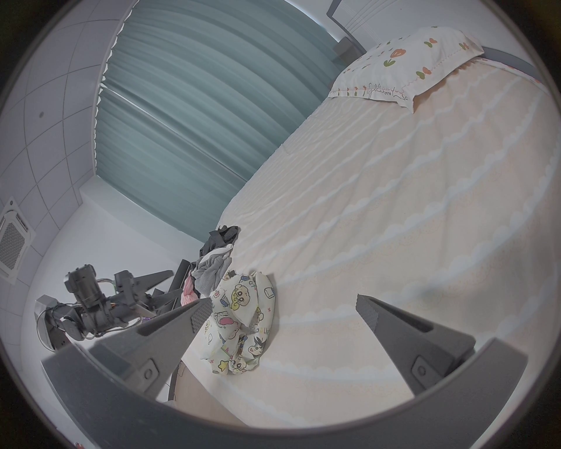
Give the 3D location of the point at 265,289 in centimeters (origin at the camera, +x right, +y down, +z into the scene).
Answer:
(-2.9, 12.8, 28.9)

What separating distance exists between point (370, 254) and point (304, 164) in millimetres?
426

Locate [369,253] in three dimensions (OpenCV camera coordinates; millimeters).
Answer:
(120, 38, 183)

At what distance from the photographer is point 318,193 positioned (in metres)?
0.353

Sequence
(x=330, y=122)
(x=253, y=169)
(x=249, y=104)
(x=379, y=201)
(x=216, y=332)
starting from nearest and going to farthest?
(x=379, y=201), (x=216, y=332), (x=330, y=122), (x=249, y=104), (x=253, y=169)

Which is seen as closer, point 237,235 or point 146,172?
point 237,235

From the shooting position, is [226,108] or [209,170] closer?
[226,108]

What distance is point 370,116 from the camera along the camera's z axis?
0.326m

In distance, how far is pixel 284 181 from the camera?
23.19 inches

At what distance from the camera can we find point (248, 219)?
2.292ft

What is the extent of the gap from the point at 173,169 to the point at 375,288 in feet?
7.257

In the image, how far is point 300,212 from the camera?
373 mm

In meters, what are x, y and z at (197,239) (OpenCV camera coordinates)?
(-1.549, 0.273, 2.602)

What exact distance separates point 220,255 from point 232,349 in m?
0.446

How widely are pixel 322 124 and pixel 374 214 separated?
611 mm

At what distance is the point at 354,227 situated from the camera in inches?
8.80

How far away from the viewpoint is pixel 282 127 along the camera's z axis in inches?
50.47

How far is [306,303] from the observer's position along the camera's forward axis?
222 millimetres

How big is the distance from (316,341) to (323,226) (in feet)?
0.633

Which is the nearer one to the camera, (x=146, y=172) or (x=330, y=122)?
(x=330, y=122)

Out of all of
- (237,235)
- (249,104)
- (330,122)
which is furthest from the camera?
(249,104)

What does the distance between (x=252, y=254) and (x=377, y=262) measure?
0.366m

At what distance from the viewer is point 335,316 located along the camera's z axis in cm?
17.4
